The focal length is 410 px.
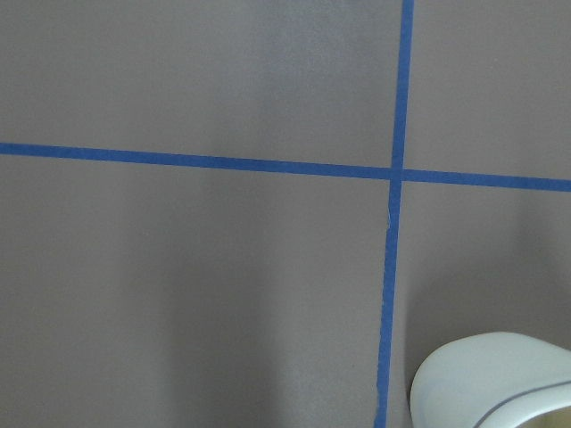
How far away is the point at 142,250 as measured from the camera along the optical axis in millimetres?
354

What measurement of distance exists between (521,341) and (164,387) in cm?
28.8

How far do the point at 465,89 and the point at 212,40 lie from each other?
0.220m

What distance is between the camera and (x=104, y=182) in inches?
14.01

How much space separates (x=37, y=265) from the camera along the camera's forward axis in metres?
0.355

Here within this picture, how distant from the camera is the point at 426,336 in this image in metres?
0.346

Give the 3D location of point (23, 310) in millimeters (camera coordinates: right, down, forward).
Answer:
(-227, 85, 355)

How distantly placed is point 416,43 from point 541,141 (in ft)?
0.441

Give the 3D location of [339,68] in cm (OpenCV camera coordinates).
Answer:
(4.5, -12.4, 35.3)

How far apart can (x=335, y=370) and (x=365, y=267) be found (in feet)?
0.298

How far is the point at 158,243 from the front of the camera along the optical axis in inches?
13.93

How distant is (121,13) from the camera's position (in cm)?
35.9

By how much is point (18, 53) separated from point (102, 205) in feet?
0.507

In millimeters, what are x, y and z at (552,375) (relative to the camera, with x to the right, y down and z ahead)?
(149, 92, 230)

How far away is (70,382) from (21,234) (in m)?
0.134

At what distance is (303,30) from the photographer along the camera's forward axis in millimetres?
355

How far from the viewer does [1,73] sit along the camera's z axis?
36.1 centimetres

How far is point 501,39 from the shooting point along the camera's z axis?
0.350 metres
